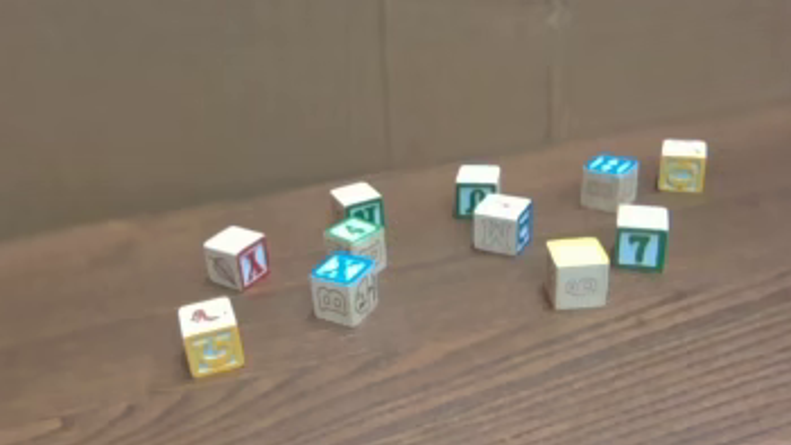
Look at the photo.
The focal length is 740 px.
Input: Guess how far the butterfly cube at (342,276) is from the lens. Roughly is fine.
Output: 43 cm
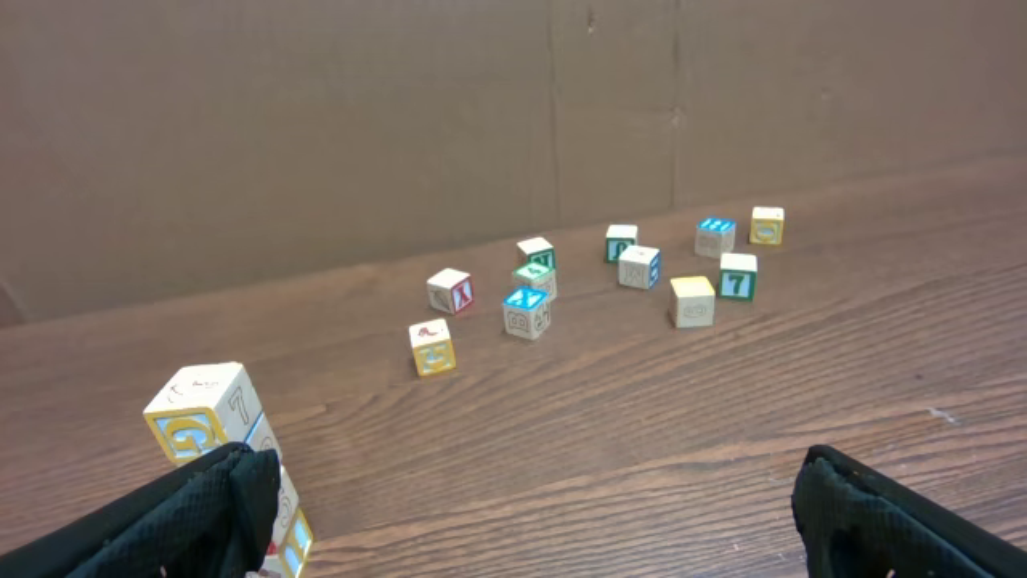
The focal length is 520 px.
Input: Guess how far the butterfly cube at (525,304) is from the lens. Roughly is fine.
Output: 43 cm
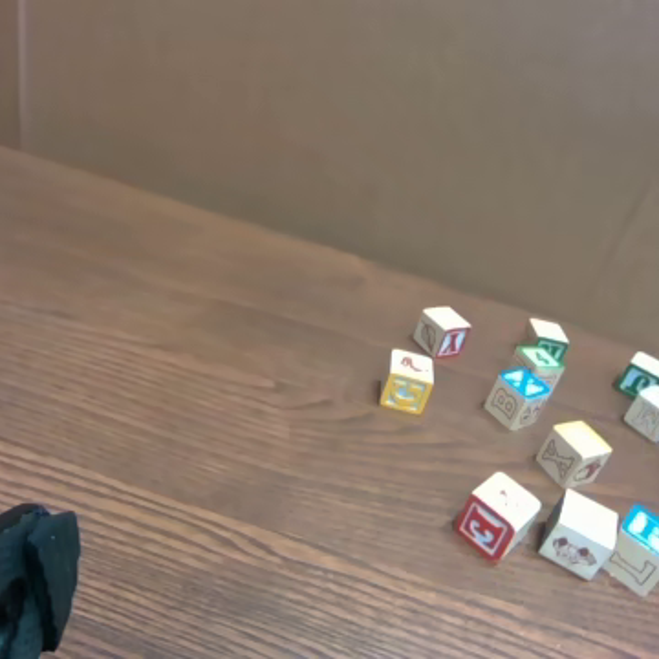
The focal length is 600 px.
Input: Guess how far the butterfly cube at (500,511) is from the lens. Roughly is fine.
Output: 31 cm
